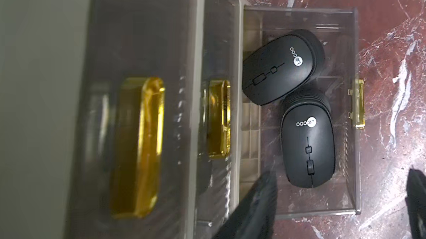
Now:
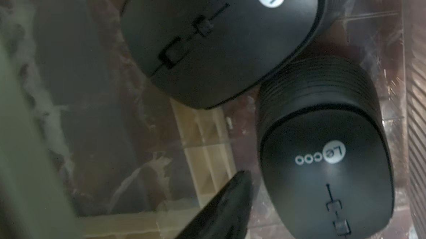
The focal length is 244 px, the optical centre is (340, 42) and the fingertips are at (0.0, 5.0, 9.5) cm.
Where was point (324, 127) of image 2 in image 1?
[308, 111]
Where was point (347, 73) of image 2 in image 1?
[319, 95]
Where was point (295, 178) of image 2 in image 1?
[296, 129]
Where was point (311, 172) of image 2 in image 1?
[301, 130]
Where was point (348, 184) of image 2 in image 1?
[315, 139]
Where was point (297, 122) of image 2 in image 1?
[299, 107]
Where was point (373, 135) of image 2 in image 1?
[326, 118]
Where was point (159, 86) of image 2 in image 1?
[246, 93]
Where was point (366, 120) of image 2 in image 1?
[324, 111]
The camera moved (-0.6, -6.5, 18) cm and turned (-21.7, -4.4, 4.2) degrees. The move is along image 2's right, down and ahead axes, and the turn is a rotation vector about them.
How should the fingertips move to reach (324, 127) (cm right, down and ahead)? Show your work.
Same point in image 1: (308, 111)
Lens distortion: small
With the camera's turn undone = (308, 111) rotated by (21.7, 4.4, -4.2) degrees = (329, 18)
Parallax in y = 18 - 127 = -109 px
Pixels from centre = 18 - 42 = -24 px
Depth = (focal length * move down - pixels from centre * move ahead) / parallax = (244 * (-6.5) - (-24) * 18) / (-109) = (-1586 - (-432)) / (-109) = -1154 / (-109) = 10.6 cm
Right of the camera ≈ -0.7 cm
Down from the camera ≈ 3.5 cm
Offset = (right, down, depth) - fingertips = (-0.7, 3.5, 10.6) - (0.0, 5.0, 9.5) = (-0.7, -1.5, 1.1) cm
Would closing now pinch that exact spot? no
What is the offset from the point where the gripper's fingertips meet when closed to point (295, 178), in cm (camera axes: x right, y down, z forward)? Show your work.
Same point in image 1: (296, 129)
Lens distortion: small
With the camera's turn undone = (296, 129) rotated by (21.7, 4.4, -4.2) degrees = (320, 35)
Parallax in y = 35 - 178 = -143 px
Pixels from centre = 35 - 42 = -7 px
Depth = (focal length * move down - pixels from centre * move ahead) / parallax = (244 * (-6.5) - (-7) * 18) / (-143) = (-1586 - (-126)) / (-143) = -1460 / (-143) = 10.2 cm
Right of the camera ≈ -1.9 cm
Down from the camera ≈ 5.4 cm
Offset = (right, down, depth) - fingertips = (-1.9, 5.4, 10.2) - (0.0, 5.0, 9.5) = (-1.9, 0.4, 0.7) cm
Would closing now pinch that exact spot? yes
